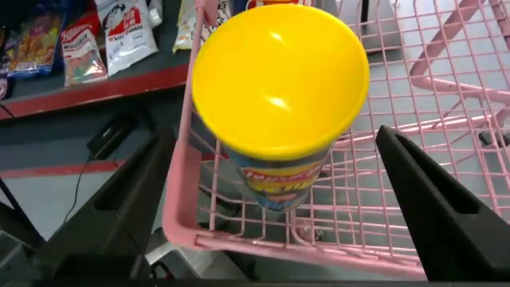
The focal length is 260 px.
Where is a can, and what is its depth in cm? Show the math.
Position in the image: (278, 88)
Opposite edges: (199, 52), (339, 136)
Size in pixels = √((339 - 199)² + (136 - 52)²) = 163 px
Physical size ≈ 6.4 cm
Distance = focal length · physical size / size in pixels = 260 · 6.4 / 163 = 10.2 cm
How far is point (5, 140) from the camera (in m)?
1.22
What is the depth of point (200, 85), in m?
0.10
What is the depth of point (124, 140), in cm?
104.0
